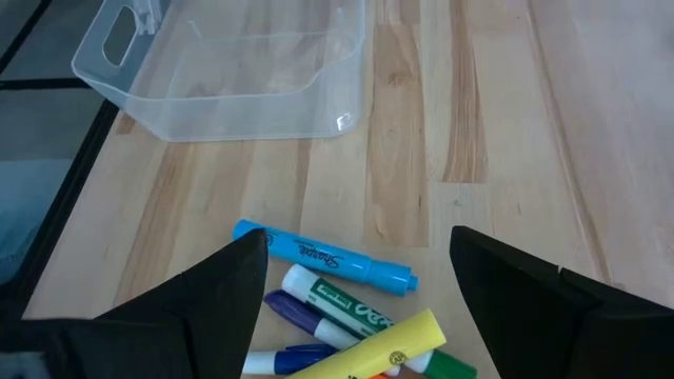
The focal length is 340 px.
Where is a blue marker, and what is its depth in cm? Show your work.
Position in the image: (331, 259)
Opposite edges: (232, 232), (417, 285)
Size in pixels = √((417 − 232)² + (285 − 232)²) = 192 px
Physical size ≈ 12.1 cm
Distance from the camera = focal length × physical size / size in pixels = 340 × 12.1 / 192 = 21.4 cm
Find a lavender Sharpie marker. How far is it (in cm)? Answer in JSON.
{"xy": [286, 305], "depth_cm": 20.4}
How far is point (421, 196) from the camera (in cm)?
23.9
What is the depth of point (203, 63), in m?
0.329
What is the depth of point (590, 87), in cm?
26.3
